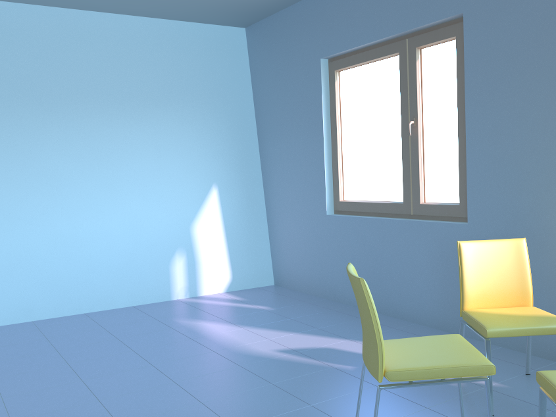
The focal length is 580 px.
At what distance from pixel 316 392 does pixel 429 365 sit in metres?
0.94

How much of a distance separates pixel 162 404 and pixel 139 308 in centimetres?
218

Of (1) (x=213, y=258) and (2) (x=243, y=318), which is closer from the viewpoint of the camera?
(2) (x=243, y=318)

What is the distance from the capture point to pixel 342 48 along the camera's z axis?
14.6 ft

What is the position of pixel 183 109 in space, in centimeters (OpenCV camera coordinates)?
(-85, -90, 533)

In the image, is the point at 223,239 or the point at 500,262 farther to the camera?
the point at 223,239

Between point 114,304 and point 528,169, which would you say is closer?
point 528,169

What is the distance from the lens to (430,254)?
3.81 metres

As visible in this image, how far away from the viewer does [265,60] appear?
5460 mm

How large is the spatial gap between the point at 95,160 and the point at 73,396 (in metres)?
2.39

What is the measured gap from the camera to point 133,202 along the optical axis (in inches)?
197

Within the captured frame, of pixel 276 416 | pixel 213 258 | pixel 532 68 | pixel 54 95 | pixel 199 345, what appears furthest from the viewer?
pixel 213 258

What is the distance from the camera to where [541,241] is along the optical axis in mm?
3090

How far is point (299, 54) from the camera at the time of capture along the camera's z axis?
497cm

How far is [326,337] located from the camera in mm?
3747

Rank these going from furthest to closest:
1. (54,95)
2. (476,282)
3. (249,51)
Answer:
(249,51)
(54,95)
(476,282)

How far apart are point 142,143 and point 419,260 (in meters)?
2.61

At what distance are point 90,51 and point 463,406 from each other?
4037 mm

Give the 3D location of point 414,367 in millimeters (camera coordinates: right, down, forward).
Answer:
(476, 556, 2017)

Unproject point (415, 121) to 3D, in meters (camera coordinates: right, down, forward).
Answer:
(0.93, -0.59, 3.92)

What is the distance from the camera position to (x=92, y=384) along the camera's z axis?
10.2 ft

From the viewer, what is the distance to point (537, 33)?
3032 millimetres

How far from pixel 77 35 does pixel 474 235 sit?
3.57m
